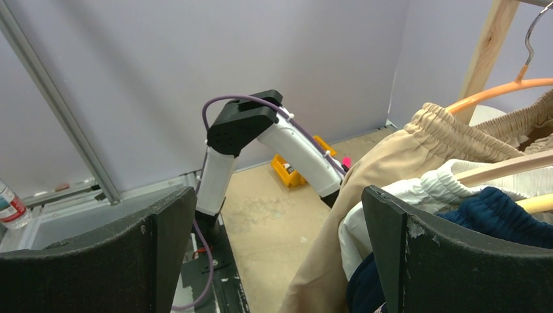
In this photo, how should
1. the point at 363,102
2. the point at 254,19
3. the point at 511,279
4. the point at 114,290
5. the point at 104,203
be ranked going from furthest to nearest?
1. the point at 363,102
2. the point at 104,203
3. the point at 254,19
4. the point at 114,290
5. the point at 511,279

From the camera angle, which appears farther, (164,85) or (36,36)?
(164,85)

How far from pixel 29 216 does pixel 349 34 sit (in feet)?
3.72

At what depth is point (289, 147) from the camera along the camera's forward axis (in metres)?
0.48

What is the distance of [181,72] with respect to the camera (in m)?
0.76

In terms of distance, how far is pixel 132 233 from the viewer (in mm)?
87

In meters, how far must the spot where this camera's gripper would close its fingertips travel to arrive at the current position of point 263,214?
0.67

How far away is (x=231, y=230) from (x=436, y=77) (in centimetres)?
76.4

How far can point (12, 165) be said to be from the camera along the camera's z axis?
2.753ft

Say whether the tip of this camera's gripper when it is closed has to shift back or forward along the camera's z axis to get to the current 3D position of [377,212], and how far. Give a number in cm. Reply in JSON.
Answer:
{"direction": "back", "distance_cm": 2.2}

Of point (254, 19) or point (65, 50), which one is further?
point (254, 19)

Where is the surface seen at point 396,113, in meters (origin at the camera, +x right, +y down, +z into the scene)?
(0.446, -0.188, 1.096)

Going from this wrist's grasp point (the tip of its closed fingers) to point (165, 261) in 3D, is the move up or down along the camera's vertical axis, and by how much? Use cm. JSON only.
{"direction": "down", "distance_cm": 2.3}

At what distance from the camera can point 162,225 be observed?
10.6cm

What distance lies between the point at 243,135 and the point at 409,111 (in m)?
0.79

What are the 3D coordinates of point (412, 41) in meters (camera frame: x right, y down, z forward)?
(0.427, -0.393, 0.918)

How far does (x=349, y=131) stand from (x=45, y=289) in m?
1.12

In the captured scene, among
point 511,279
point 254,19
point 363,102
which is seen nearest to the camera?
point 511,279

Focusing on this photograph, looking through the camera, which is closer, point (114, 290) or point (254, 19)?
point (114, 290)

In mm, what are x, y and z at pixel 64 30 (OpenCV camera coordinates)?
(-475, -286, 612)

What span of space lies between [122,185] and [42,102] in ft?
1.02

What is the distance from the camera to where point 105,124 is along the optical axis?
76.2 centimetres

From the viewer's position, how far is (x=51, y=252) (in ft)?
0.20

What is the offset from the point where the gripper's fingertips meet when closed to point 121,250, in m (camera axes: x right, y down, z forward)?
(-0.044, 0.010, -0.070)

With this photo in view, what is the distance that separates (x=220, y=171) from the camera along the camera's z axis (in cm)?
53.3

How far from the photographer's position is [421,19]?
860 millimetres

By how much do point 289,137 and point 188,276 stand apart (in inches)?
17.06
